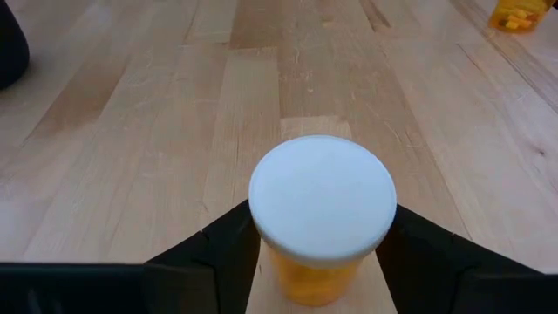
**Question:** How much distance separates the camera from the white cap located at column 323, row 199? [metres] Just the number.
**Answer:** 0.084

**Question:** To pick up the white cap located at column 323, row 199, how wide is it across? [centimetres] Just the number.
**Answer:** 4.3

